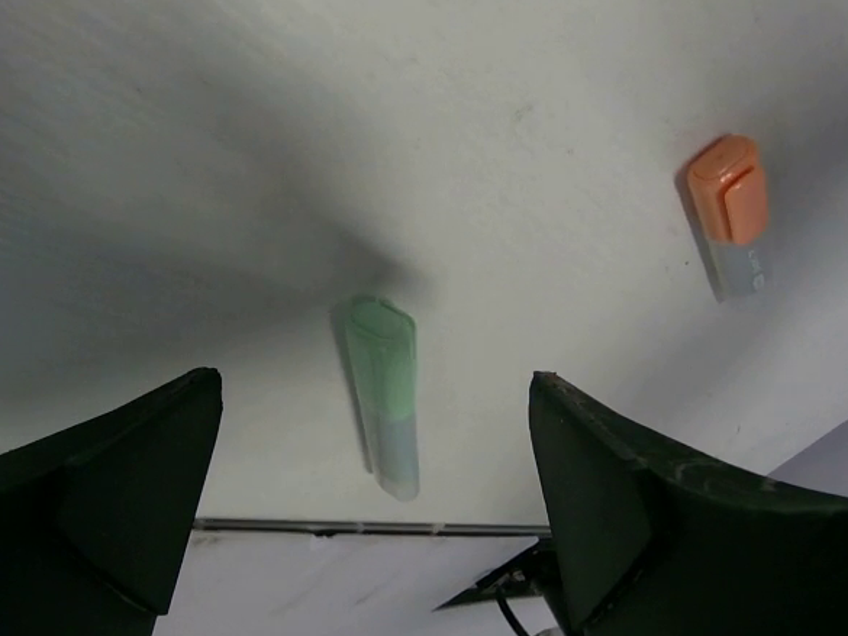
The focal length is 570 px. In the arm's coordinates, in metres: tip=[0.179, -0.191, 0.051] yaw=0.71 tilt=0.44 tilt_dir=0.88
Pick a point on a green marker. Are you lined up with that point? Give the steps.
Green marker: pixel (379, 328)
Going straight down, the gripper lands at: (321, 288)
Gap right in the image ≈ 0.014 m
Gap up in the image ≈ -0.012 m
Image right, in the arm's axes = (cos(yaw), sin(yaw)) = (cos(0.71), sin(0.71)) = (0.758, 0.652)
Image up, in the arm's axes = (-sin(yaw), cos(yaw)) = (-0.652, 0.758)
Move = gap right × image right + gap up × image up = 0.014 × (0.758, 0.652) + (-0.012) × (-0.652, 0.758) = (0.018, 0.000) m
Target = tip + move = (0.179, -0.191) + (0.018, 0.000) = (0.197, -0.191) m
Distance to move = √(0.018² + 0.000²) = 0.018 m
Lined up (within 0.02 m)? 0.018 < 0.02, so yes
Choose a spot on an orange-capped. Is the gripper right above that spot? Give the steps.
Orange-capped: pixel (726, 181)
Going straight down, the gripper lands at: (321, 288)
Gap right in the image ≈ 0.141 m
Gap up in the image ≈ 0.012 m
Image right, in the arm's axes = (cos(yaw), sin(yaw)) = (cos(0.71), sin(0.71)) = (0.758, 0.652)
Image up, in the arm's axes = (-sin(yaw), cos(yaw)) = (-0.652, 0.758)
Move = gap right × image right + gap up × image up = 0.141 × (0.758, 0.652) + 0.012 × (-0.652, 0.758) = (0.099, 0.101) m
Target = tip + move = (0.179, -0.191) + (0.099, 0.101) = (0.278, -0.090) m
Distance to move = √(0.099² + 0.101²) = 0.141 m
Lined up (within 0.02 m)? 0.141 ≥ 0.02, so no
